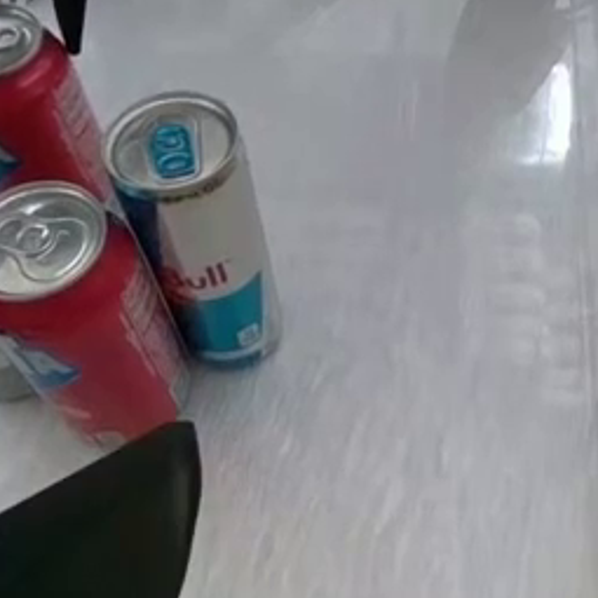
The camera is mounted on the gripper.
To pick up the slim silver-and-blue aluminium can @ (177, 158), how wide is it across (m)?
I'd put it at 0.047 meters.
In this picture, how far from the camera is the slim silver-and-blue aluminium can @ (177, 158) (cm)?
I'd say 27.8 centimeters.
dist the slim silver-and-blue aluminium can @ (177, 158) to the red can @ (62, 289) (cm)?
It comes to 6.3 centimeters.
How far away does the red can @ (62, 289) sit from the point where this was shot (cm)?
Its depth is about 26.1 centimeters.
